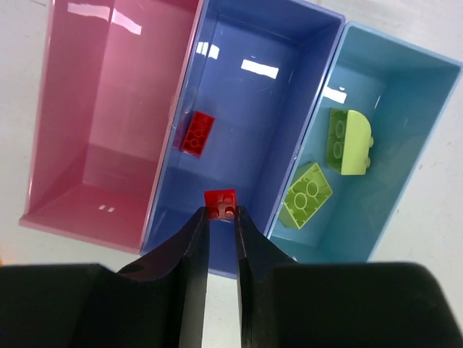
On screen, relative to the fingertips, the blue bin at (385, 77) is higher.
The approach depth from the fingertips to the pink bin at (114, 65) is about 120 millimetres.
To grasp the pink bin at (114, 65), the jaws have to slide left.
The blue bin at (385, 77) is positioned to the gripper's right.
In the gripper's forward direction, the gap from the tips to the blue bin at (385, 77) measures 119 millimetres.
